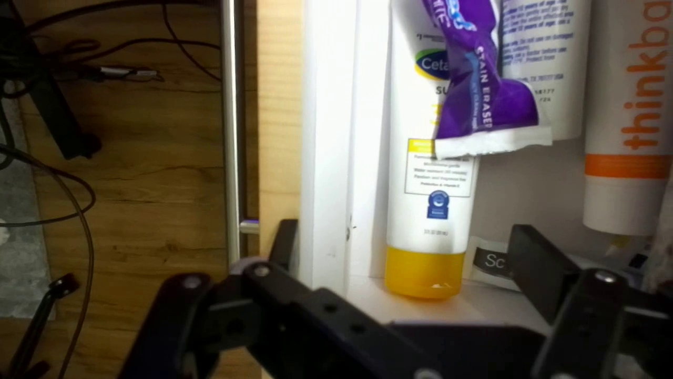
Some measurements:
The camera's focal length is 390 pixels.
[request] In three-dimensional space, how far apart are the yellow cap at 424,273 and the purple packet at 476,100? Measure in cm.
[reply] 9.4 cm.
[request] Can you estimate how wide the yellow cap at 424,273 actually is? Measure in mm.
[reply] 26 mm.
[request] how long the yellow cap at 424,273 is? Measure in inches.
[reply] 1.7 in.
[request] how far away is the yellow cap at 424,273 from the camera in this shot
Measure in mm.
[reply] 210 mm.
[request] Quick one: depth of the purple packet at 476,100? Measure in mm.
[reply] 173 mm.
